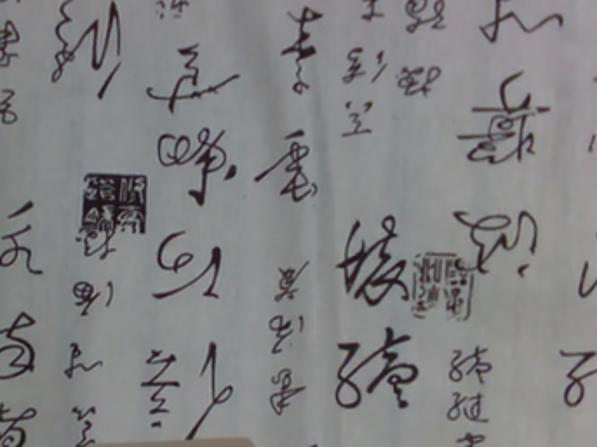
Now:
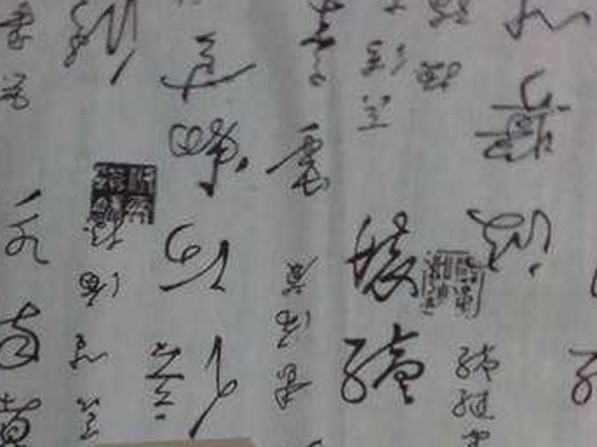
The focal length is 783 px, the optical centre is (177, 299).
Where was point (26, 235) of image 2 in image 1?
[19, 246]
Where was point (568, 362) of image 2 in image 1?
[559, 364]
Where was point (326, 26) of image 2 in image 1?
[306, 36]
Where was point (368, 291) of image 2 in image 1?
[359, 295]
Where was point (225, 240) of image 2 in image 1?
[217, 248]
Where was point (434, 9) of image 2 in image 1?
[410, 15]
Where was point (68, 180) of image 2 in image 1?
[59, 191]
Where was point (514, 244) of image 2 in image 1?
[501, 245]
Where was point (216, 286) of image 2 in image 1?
[209, 293]
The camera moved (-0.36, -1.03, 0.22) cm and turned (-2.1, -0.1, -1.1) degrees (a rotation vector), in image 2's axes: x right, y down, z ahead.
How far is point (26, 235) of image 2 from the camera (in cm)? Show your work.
Match in image 1: (19, 246)
Lens distortion: small
With the camera's turn undone = (19, 246) rotated by (2.1, 0.1, 1.1) degrees = (21, 214)
Disparity in y = 214 - 235 = -21 px
Pixels from centre = 214 - 299 = -85 px
Depth = (focal length × move down - pixels from centre × move ahead) / disparity = (783 × (-1.03) - (-85) × 0.22) / (-21) = (-806.49 - (-18.7)) / (-21) = -787.79 / (-21) = 37.5 cm
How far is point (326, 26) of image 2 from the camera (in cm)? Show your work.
Match in image 1: (306, 36)
Lens distortion: small
With the camera's turn undone = (306, 36) rotated by (2.1, 0.1, 1.1) degrees = (314, 6)
Disparity in y = 6 - 26 = -20 px
Pixels from centre = 6 - 299 = -293 px
Depth = (focal length × move down - pixels from centre × move ahead) / disparity = (783 × (-1.03) - (-293) × 0.22) / (-20) = (-806.49 - (-64.46)) / (-20) = -742.03 / (-20) = 37.1 cm
